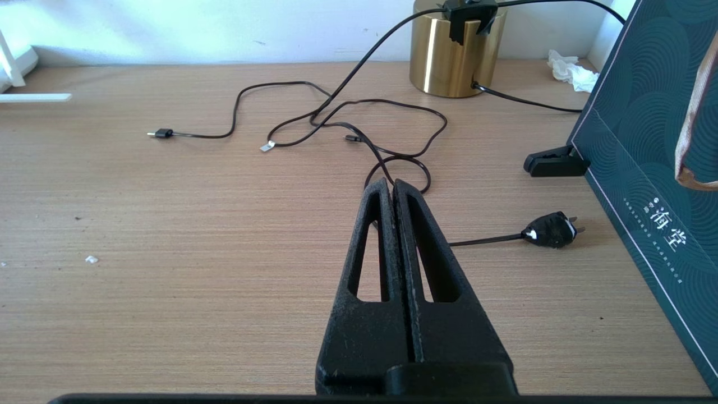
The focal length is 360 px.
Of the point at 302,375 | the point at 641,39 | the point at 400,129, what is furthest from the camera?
the point at 400,129

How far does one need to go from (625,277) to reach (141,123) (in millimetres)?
569

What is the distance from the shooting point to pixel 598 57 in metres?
0.54

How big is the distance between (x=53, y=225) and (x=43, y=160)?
0.12 m

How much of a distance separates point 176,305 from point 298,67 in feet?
1.33

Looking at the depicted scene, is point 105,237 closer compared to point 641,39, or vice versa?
point 641,39

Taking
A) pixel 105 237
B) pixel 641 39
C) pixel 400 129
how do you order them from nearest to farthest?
pixel 641 39 < pixel 105 237 < pixel 400 129

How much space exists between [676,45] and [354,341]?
1.128ft

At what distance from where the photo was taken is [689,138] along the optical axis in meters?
0.23

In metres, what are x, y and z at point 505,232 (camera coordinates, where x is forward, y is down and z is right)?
(0.349, 0.028, 0.141)

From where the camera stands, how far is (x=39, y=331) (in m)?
0.29

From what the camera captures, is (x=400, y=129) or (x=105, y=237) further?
(x=400, y=129)

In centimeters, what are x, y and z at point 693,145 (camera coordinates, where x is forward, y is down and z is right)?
(24.3, -3.8, 22.5)

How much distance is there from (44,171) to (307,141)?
11.95 inches

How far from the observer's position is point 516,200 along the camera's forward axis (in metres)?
0.38

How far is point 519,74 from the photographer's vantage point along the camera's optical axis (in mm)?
540

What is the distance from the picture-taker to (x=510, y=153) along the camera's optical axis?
1.390 ft

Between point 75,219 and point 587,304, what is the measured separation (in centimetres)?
48.4

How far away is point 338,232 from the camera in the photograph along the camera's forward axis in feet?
1.15

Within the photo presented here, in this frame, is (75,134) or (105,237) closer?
(105,237)

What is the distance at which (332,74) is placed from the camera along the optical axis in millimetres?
555

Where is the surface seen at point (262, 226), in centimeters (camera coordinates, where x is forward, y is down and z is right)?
(35.8, 2.3, -9.3)

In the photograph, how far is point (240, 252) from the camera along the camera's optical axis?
33.7cm
